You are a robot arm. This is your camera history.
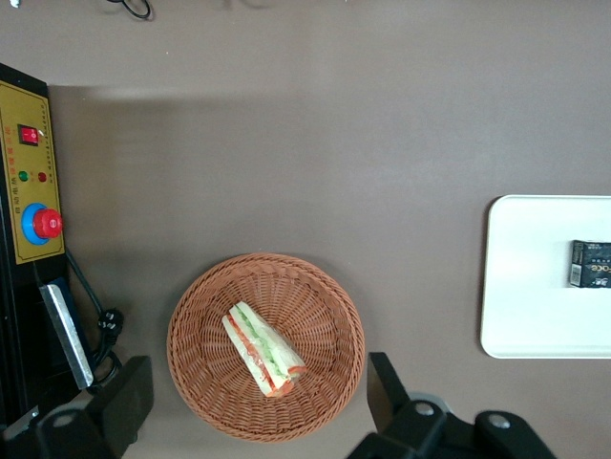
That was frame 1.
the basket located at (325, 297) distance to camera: 577 mm
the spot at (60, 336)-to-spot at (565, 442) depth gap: 140 mm
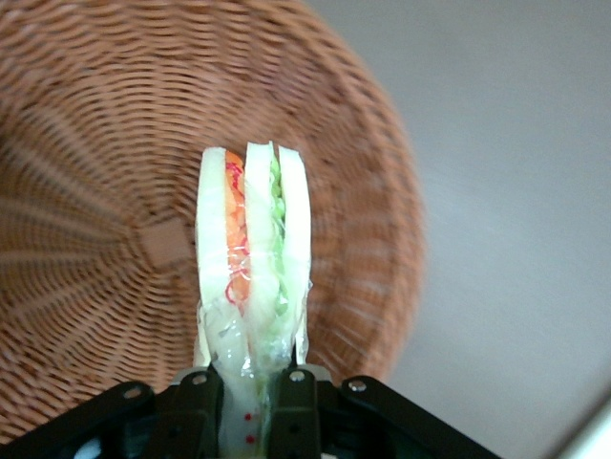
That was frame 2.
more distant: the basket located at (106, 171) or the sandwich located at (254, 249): the basket
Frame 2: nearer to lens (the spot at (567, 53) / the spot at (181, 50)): the spot at (181, 50)
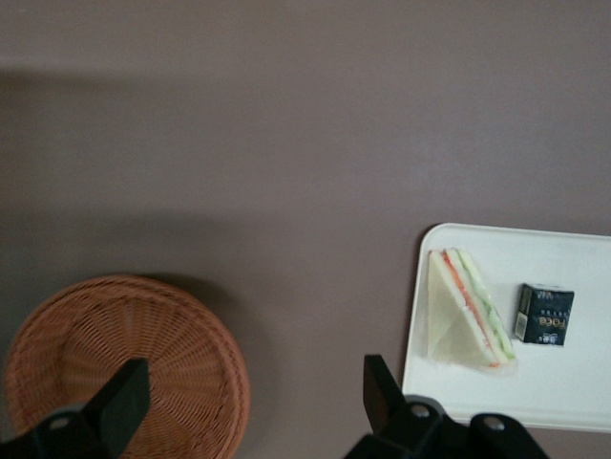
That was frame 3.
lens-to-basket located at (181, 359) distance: 473 mm
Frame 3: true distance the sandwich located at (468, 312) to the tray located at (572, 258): 184 mm
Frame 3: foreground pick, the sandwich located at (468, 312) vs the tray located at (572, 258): the sandwich
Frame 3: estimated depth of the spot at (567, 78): 447 mm
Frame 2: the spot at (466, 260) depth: 270 mm
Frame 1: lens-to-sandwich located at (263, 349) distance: 508 mm
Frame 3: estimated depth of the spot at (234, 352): 427 mm
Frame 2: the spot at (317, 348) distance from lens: 239 mm
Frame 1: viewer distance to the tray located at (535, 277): 594 mm
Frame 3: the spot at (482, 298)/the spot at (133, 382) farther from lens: the spot at (482, 298)
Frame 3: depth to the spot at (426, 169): 460 mm
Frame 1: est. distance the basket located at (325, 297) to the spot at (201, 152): 294 mm
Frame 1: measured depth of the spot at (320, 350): 591 mm
